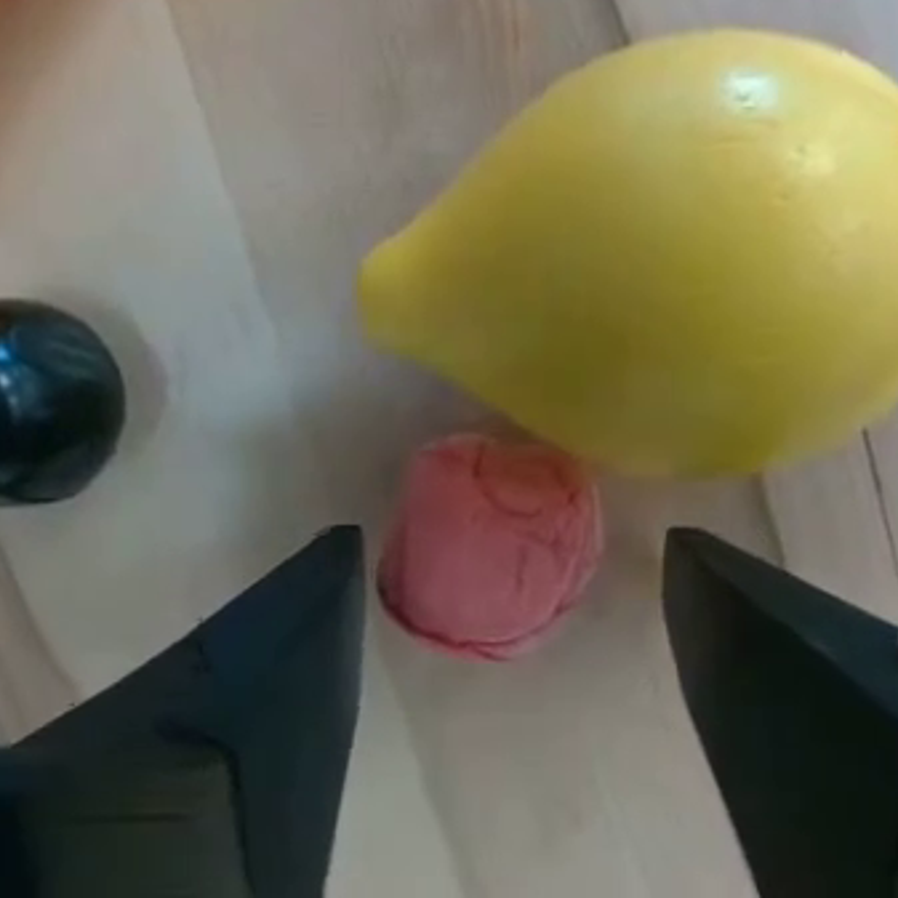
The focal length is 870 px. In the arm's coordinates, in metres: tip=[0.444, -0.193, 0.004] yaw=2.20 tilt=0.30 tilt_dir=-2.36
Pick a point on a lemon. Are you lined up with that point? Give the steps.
Lemon: pixel (699, 243)
Where the gripper would land: (539, 562)
Gap right in the picture: about 0.012 m
Gap up in the picture: about 0.036 m
Picture right, in the arm's axes = (cos(yaw), sin(yaw)) = (cos(2.20), sin(2.20)) = (-0.589, 0.808)
Picture up, in the arm's axes = (-sin(yaw), cos(yaw)) = (-0.808, -0.589)
Move = gap right * picture right + gap up * picture up = 0.012 * (-0.589, 0.808) + 0.036 * (-0.808, -0.589) = (-0.036, -0.012) m
Goal = tip + move = (0.444, -0.193) + (-0.036, -0.012) = (0.408, -0.205) m
Distance to move = sqrt((-0.036)^2 + (-0.012)^2) = 0.038 m
Lined up (within 0.02 m)? 0.038 >= 0.02, so no
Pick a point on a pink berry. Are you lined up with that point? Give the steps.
Pink berry: pixel (494, 539)
Where the gripper would land: (539, 562)
Gap right in the picture: about -0.005 m
Gap up in the picture: about 0.006 m
Picture right, in the arm's axes = (cos(yaw), sin(yaw)) = (cos(2.20), sin(2.20)) = (-0.589, 0.808)
Picture up, in the arm's axes = (-sin(yaw), cos(yaw)) = (-0.808, -0.589)
Move = gap right * picture right + gap up * picture up = -0.005 * (-0.589, 0.808) + 0.006 * (-0.808, -0.589) = (-0.002, -0.008) m
Goal = tip + move = (0.444, -0.193) + (-0.002, -0.008) = (0.442, -0.201) m
Distance to move = sqrt((-0.002)^2 + (-0.008)^2) = 0.008 m
Lined up (within 0.02 m)? 0.008 < 0.02, so yes
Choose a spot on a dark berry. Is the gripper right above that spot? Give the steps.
Dark berry: pixel (9, 398)
Where the gripper would land: (539, 562)
Gap right in the picture: about -0.058 m
Gap up in the picture: about 0.021 m
Picture right, in the arm's axes = (cos(yaw), sin(yaw)) = (cos(2.20), sin(2.20)) = (-0.589, 0.808)
Picture up, in the arm's axes = (-sin(yaw), cos(yaw)) = (-0.808, -0.589)
Move = gap right * picture right + gap up * picture up = -0.058 * (-0.589, 0.808) + 0.021 * (-0.808, -0.589) = (0.017, -0.059) m
Goal = tip + move = (0.444, -0.193) + (0.017, -0.059) = (0.461, -0.252) m
Distance to move = sqrt(0.017^2 + (-0.059)^2) = 0.061 m
Lined up (within 0.02 m)? 0.061 >= 0.02, so no
